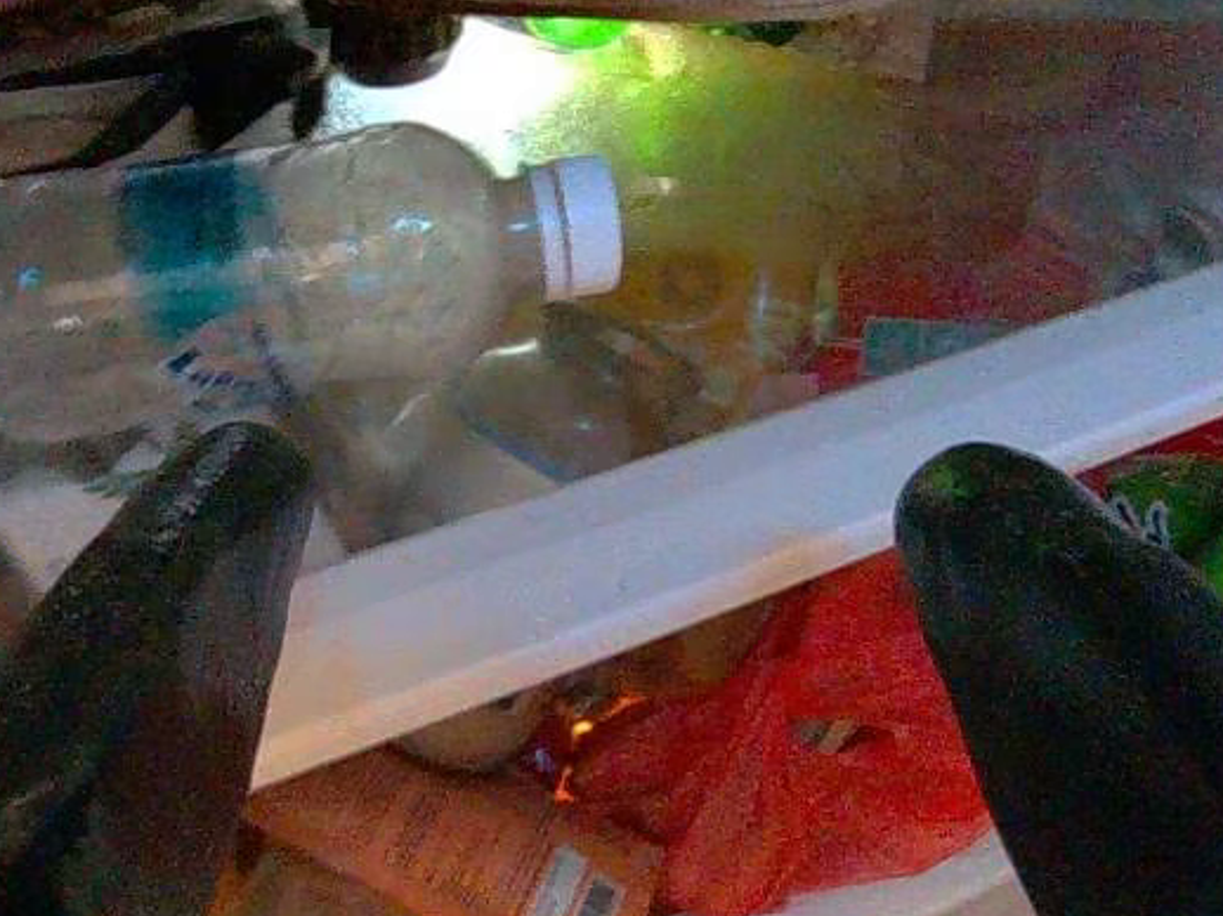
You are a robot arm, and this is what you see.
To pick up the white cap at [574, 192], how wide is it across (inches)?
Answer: 0.6 in
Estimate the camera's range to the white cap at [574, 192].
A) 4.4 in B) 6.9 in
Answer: B
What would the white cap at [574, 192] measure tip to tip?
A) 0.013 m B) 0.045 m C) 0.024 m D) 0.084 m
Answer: C
